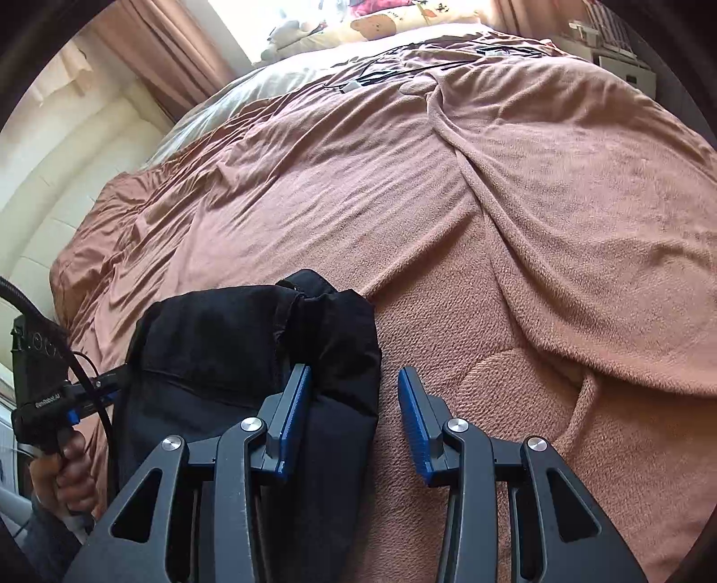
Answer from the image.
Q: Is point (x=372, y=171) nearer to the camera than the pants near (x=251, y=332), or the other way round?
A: The pants near (x=251, y=332)
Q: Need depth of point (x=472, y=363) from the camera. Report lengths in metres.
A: Approximately 0.127m
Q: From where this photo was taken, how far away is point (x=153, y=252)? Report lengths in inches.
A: Approximately 15.9in
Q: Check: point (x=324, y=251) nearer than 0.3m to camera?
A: Yep
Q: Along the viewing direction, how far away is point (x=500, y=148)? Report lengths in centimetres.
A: Approximately 18.8cm
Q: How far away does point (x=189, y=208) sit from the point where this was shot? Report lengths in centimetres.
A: Approximately 40.2cm
